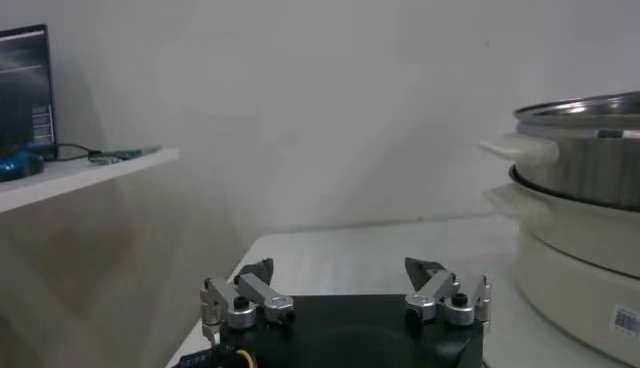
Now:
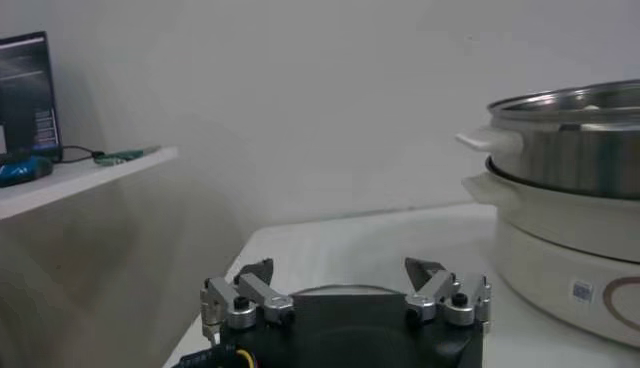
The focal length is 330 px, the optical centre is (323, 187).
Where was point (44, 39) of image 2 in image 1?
[44, 32]
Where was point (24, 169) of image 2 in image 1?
[11, 165]
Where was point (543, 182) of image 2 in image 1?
[579, 195]
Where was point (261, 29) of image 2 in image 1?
[269, 28]
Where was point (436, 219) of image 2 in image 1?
[447, 230]
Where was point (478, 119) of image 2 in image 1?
[493, 127]
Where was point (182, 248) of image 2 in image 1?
[180, 253]
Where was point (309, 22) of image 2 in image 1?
[319, 21]
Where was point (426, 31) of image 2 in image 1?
[441, 34]
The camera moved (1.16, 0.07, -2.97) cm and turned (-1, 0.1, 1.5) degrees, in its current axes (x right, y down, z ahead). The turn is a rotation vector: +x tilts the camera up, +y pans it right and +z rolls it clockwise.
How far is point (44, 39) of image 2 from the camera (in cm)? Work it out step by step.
Same point in image 1: (44, 32)
Lens distortion: small
With the camera's turn undone = (44, 32) rotated by (1, -0.1, -1.5) degrees = (37, 32)
Shift in x = 37 - 44 = -7 px, too small to triangulate
Depth ≈ 64.0 cm
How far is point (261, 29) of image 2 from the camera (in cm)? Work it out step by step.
Same point in image 1: (269, 28)
Lens distortion: small
With the camera's turn undone = (269, 28) rotated by (1, -0.1, -1.5) degrees = (264, 22)
Shift in y = 22 - 29 = -7 px, too small to triangulate
Depth ≈ 64.5 cm
